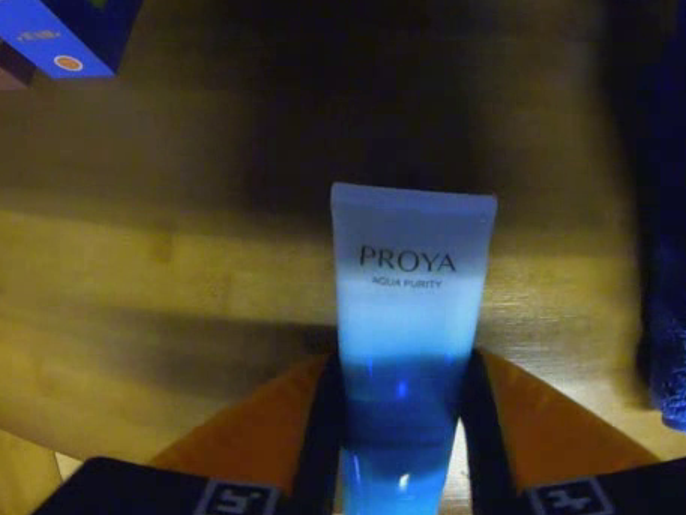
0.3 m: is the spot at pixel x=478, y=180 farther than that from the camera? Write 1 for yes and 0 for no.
0
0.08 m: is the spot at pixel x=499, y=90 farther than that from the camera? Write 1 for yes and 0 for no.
1
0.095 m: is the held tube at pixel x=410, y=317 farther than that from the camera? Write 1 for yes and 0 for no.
1
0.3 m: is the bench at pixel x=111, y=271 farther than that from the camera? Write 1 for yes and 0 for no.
0
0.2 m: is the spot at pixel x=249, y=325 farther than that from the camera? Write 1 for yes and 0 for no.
0
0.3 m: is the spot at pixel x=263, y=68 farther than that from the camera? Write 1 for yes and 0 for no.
0
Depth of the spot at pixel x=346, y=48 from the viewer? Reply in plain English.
In this image, the depth of the spot at pixel x=346, y=48 is roughly 0.172 m.
